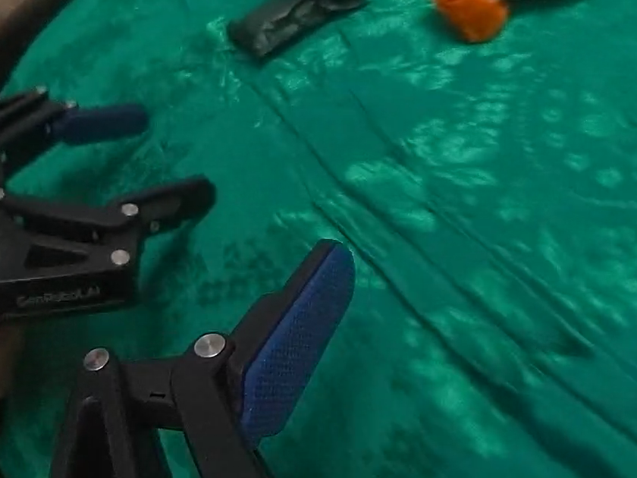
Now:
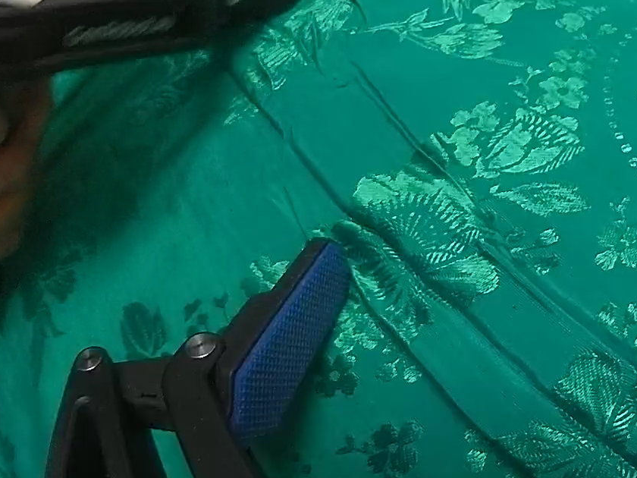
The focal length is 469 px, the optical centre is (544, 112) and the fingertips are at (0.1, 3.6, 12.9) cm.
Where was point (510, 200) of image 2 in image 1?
[447, 178]
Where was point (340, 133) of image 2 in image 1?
[339, 136]
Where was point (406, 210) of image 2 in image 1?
[380, 185]
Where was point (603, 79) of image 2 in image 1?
[520, 104]
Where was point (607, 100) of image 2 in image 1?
[521, 118]
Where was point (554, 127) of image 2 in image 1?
[482, 135]
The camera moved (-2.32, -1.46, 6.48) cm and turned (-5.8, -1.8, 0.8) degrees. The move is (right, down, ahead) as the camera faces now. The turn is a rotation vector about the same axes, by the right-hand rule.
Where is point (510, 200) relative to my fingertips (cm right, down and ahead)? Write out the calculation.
In image 1: (447, 178)
Lens distortion: small
With the camera's turn undone = (447, 178) rotated by (5.8, 1.8, -0.8) degrees = (464, 131)
Parallax in y = 131 - 200 = -69 px
Pixels from centre = 131 - 112 = 19 px
Depth = (focal length · move down - pixels from centre · move ahead) / parallax = (469 · (-1.46) - 19 · 6.48) / (-69) = (-684.74 - 123.12) / (-69) = -807.86 / (-69) = 11.7 cm
Right of the camera = (x - centre x) · depth / focal length = (510 - 544) · 11.7 / 469 = -0.8 cm
Down from the camera = (y - centre y) · depth / focal length = (200 - 112) · 11.7 / 469 = 2.2 cm
Offset = (right, down, depth) - fingertips = (-0.8, 2.2, 11.7) - (0.1, 3.6, 12.9) = (-0.9, -1.4, -1.2) cm
Between the fingers? maybe
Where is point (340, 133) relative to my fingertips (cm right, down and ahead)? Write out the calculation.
In image 1: (339, 136)
Lens distortion: large, but it has little effect on this depth
With the camera's turn undone = (339, 136) rotated by (5.8, 1.8, -0.8) degrees = (356, 91)
Parallax in y = 91 - 133 = -42 px
Pixels from centre = 91 - 112 = -21 px
Depth = (focal length · move down - pixels from centre · move ahead) / parallax = (469 · (-1.46) - (-21) · 6.48) / (-42) = (-684.74 - (-136.08)) / (-42) = -548.66 / (-42) = 13.1 cm
Right of the camera ≈ -6.1 cm
Down from the camera ≈ 0.6 cm
Offset = (right, down, depth) - fingertips = (-6.1, 0.6, 13.1) - (0.1, 3.6, 12.9) = (-6.2, -3.0, 0.2) cm
Between the fingers? no
